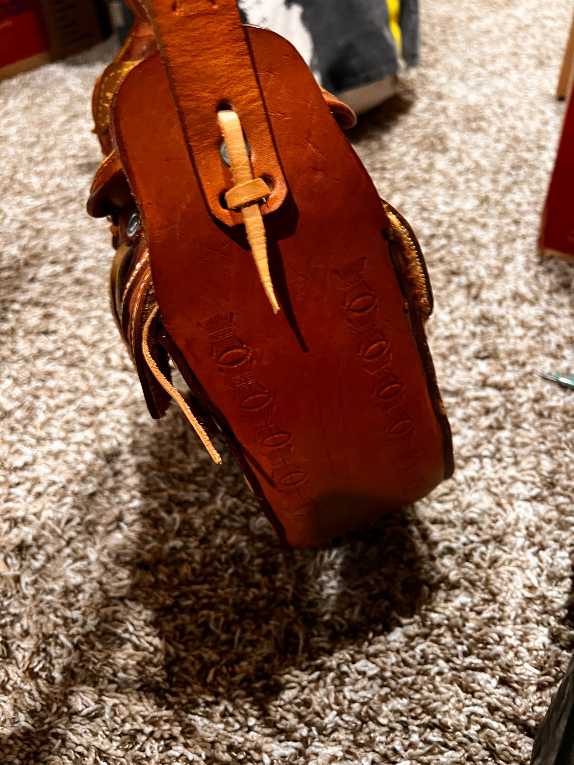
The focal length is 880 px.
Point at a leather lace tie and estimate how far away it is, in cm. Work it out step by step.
Position in the image: (248, 197)
Edges: (227, 110), (274, 312)
Size in the image = √((274 − 227)² + (312 − 110)²) = 207 px
Physical size ≈ 9.0 cm
Depth = focal length × physical size / size in the image = 880 × 9.0 / 207 = 38.3 cm
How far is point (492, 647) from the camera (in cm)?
48.8
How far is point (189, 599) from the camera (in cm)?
51.4
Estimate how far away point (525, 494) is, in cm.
55.2
